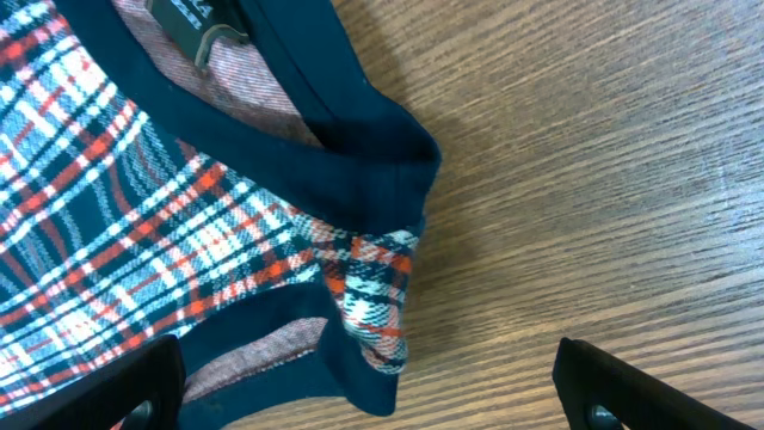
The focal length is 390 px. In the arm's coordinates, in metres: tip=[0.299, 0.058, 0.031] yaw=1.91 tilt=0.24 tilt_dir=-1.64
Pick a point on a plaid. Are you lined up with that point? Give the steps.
Plaid: at (147, 238)
Where the gripper would land: (386, 331)
Offset right in the picture ~ -0.102 m
Offset up in the picture ~ 0.005 m
Picture right, in the arm's axes = (cos(yaw), sin(yaw)) = (cos(1.91), sin(1.91)) = (-0.333, 0.943)
Picture up, in the arm's axes = (-sin(yaw), cos(yaw)) = (-0.943, -0.333)
Move = offset right * picture right + offset up * picture up = -0.102 * (-0.333, 0.943) + 0.005 * (-0.943, -0.333) = (0.029, -0.098) m
Target = tip + move = (0.299, 0.058) + (0.029, -0.098) = (0.328, -0.040) m
Distance to move = sqrt(0.029**2 + (-0.098)**2) = 0.102 m
Lined up (within 0.02 m)? 0.102 >= 0.02, so no
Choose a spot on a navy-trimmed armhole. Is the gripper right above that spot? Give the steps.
Navy-trimmed armhole: at (356, 183)
Where the gripper would land: (386, 331)
Offset right in the picture ~ -0.010 m
Offset up in the picture ~ 0.037 m
Picture right, in the arm's axes = (cos(yaw), sin(yaw)) = (cos(1.91), sin(1.91)) = (-0.333, 0.943)
Picture up, in the arm's axes = (-sin(yaw), cos(yaw)) = (-0.943, -0.333)
Move = offset right * picture right + offset up * picture up = -0.010 * (-0.333, 0.943) + 0.037 * (-0.943, -0.333) = (-0.032, -0.022) m
Target = tip + move = (0.299, 0.058) + (-0.032, -0.022) = (0.267, 0.036) m
Distance to move = sqrt((-0.032)**2 + (-0.022)**2) = 0.039 m
Lined up (within 0.02 m)? 0.039 >= 0.02, so no
